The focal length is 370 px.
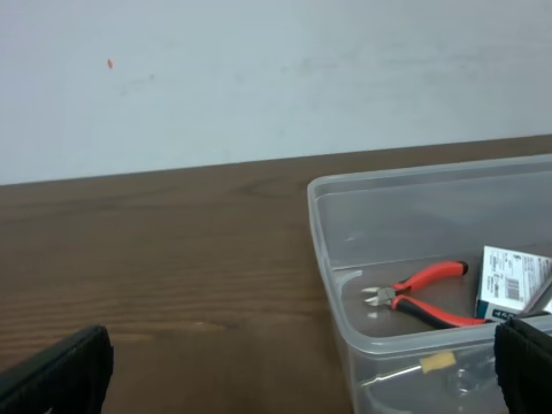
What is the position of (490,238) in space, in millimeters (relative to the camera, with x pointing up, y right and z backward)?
(-33, 222, -364)

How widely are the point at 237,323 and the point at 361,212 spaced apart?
148 mm

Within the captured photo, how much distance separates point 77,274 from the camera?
1.334 feet

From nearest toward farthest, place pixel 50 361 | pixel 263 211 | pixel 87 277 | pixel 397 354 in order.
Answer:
pixel 50 361
pixel 397 354
pixel 87 277
pixel 263 211

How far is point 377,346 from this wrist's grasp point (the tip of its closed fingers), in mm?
100

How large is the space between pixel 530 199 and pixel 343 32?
33.6cm

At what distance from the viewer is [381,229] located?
354mm

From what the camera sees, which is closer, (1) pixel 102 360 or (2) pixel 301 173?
(1) pixel 102 360

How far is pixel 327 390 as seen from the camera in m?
0.263

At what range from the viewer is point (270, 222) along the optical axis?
0.454 m

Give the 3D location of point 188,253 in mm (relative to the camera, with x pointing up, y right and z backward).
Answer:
(-51, -94, -418)

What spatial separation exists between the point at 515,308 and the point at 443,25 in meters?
0.423

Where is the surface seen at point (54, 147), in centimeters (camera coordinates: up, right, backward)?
(8.9, -33.0, -59.7)

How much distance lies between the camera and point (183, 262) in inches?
15.94

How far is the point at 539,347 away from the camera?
0.068 m

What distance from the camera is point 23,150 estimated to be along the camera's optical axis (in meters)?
0.598

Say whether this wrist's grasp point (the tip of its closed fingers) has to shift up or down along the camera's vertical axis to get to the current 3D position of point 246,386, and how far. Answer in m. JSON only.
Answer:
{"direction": "down", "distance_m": 0.096}

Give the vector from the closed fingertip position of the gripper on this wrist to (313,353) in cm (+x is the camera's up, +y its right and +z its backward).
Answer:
(-8.1, 2.0, -19.6)

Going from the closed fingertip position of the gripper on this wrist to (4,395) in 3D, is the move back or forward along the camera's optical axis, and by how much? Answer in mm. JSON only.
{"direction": "back", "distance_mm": 30}

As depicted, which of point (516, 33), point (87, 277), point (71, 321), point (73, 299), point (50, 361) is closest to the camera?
point (50, 361)

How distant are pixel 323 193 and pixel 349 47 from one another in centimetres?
30.5

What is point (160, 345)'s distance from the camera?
12.33 inches

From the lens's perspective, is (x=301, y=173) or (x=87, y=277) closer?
(x=87, y=277)

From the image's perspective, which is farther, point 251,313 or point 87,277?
point 87,277

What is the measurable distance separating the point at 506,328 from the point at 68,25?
0.603 m

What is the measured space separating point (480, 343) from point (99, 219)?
49.9 centimetres

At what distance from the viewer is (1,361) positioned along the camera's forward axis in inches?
12.57
